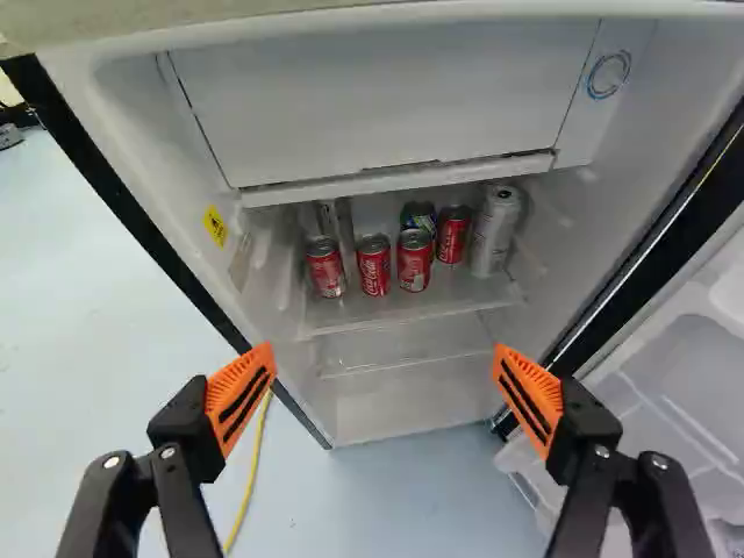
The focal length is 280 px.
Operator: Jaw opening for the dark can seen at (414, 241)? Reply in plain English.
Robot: The real-world width of the dark can seen at (414, 241) is close to 0.055 metres.
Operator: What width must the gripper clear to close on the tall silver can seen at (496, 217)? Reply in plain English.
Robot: The span of the tall silver can seen at (496, 217) from edge to edge is 0.064 metres.
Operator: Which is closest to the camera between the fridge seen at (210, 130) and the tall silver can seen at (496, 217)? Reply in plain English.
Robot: Comparing how far the fridge seen at (210, 130) and the tall silver can seen at (496, 217) are from the camera, the nearer is the fridge.
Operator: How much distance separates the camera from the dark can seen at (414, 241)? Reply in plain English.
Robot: Seen from the camera, the dark can seen at (414, 241) lies at a depth of 0.447 metres.
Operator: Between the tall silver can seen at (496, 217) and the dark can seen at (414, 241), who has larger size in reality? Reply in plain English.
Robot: Setting the tall silver can seen at (496, 217) against the dark can seen at (414, 241), the bigger one is the tall silver can.
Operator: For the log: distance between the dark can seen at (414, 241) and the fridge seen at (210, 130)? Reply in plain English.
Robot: The actual distance between the dark can seen at (414, 241) and the fridge seen at (210, 130) is close to 0.298 metres.
